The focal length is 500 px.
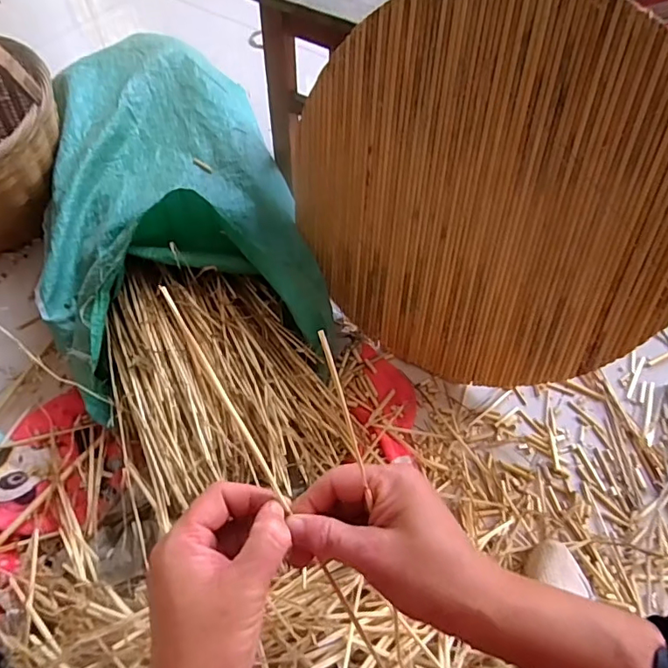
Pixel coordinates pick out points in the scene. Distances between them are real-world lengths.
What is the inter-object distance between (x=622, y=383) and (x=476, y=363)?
0.942ft

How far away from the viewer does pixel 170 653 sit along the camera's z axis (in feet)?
0.816

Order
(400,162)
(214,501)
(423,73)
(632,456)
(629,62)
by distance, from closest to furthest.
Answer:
(214,501), (629,62), (423,73), (400,162), (632,456)

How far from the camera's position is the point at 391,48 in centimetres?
62.2

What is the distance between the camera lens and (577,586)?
686mm

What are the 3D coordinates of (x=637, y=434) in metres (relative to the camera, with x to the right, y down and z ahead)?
(0.514, 0.169, 0.829)

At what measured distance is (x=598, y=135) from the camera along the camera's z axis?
56.4 centimetres

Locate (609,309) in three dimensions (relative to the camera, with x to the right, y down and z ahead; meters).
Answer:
(0.379, -0.034, 0.669)

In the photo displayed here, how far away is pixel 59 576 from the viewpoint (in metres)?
0.637

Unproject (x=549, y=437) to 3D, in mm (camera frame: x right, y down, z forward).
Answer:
(360, 172, 823)

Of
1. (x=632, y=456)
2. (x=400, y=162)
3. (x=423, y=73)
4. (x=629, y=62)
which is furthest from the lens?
(x=632, y=456)

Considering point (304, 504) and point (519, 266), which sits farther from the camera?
point (519, 266)

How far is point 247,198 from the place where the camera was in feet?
2.829

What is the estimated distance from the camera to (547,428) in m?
0.832

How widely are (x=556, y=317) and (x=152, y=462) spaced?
603mm

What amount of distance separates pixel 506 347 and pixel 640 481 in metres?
0.304

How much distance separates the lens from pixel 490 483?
2.555 ft

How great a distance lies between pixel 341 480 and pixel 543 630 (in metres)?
0.127

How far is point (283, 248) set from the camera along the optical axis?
82.6 centimetres

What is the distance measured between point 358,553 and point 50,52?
6.647 ft

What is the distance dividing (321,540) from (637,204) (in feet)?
1.796

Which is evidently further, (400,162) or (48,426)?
(48,426)

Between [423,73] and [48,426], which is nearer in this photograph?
[423,73]
